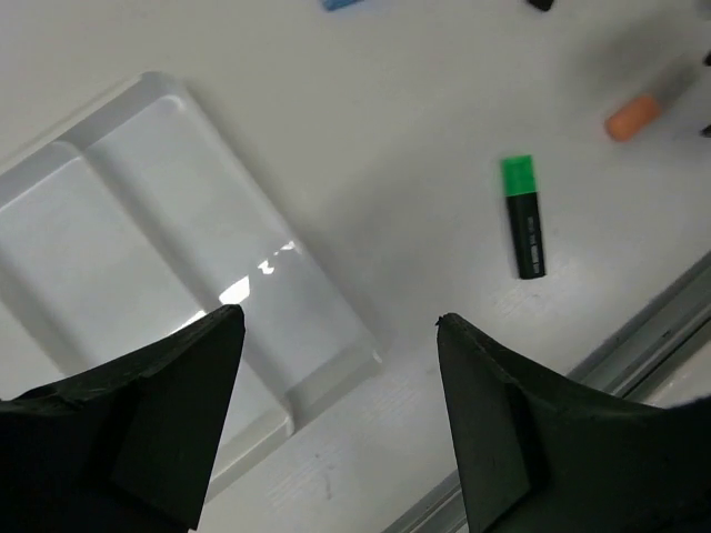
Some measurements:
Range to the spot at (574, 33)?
The camera sees the spot at (574, 33) at a depth of 0.38 m.
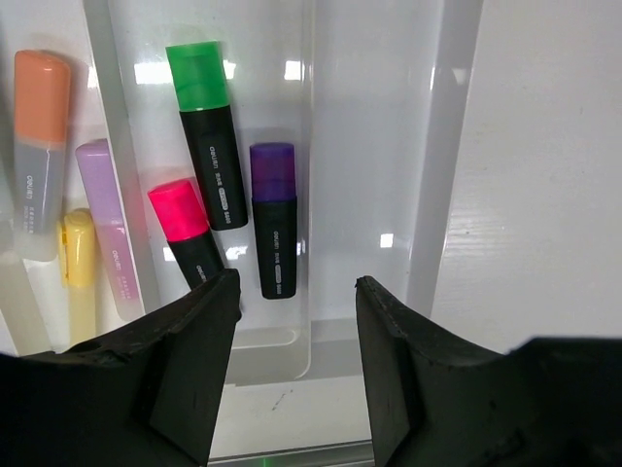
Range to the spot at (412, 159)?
The camera sees the spot at (412, 159) at a depth of 0.25 m.
